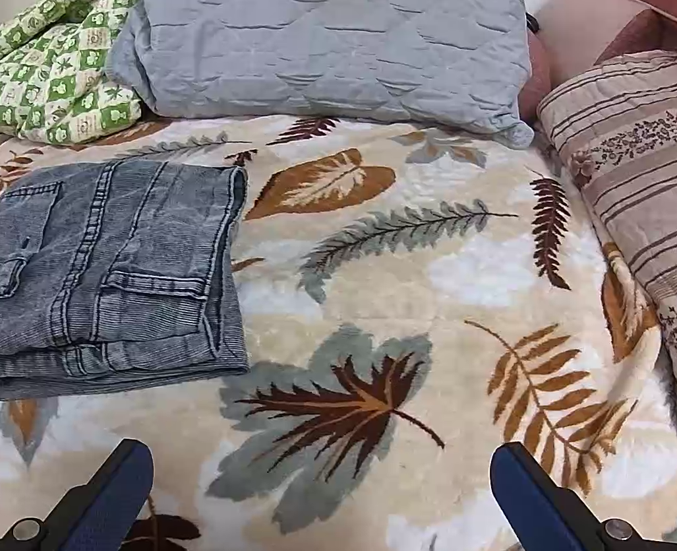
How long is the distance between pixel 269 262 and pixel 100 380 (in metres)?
0.164

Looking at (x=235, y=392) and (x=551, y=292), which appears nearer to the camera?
(x=235, y=392)

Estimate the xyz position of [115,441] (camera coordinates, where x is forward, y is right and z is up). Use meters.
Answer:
(0.204, -0.135, -0.098)

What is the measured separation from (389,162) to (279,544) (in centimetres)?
42.2

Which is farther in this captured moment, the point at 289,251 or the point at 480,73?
the point at 480,73

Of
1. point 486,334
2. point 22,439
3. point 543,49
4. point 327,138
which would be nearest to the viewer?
point 22,439

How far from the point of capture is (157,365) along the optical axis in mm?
214

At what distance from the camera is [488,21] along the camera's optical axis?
49.7 centimetres

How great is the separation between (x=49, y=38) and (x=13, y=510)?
27.57 inches

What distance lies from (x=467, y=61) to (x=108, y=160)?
51.5cm

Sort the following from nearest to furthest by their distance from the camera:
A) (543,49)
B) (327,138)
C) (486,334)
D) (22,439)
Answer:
(22,439), (486,334), (327,138), (543,49)

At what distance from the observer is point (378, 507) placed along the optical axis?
19.6 cm

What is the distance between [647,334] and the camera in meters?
0.287

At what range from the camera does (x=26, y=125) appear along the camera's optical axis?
1.463ft

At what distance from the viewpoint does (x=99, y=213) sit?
0.257m

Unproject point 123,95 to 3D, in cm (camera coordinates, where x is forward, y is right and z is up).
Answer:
(48.1, -29.9, 26.7)

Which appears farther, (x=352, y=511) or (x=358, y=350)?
(x=358, y=350)

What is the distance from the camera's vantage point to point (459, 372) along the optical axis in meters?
0.271

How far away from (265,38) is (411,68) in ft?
0.668

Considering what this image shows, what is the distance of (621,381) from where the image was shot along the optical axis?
26.4 centimetres

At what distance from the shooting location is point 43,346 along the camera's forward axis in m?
0.185

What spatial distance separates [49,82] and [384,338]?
0.581 meters

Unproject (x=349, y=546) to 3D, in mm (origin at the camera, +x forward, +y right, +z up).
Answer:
(179, 7, -141)
